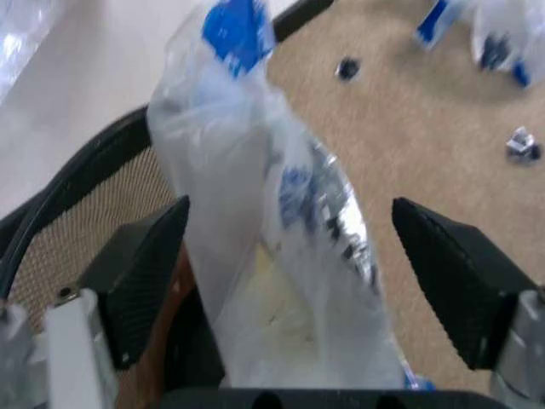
- Relative to point x=529, y=132, how far back does point x=440, y=40 sit? Roughly is fine.
- About 99 mm
- Less than 300 mm between the lens and point x=521, y=93?
- No
- Is point x=110, y=16 set back farther from the camera than point x=347, y=93?
- No
- Distance, point x=110, y=16 to point x=440, y=40? Roughly is fine.
- About 678 mm
- Please verify whether the lens is less than 300 mm from point x=318, y=95.
- No
- In three-dimensional space, how far apart are point x=374, y=99 and point x=521, y=93? Roughly is fine.
- About 311 mm
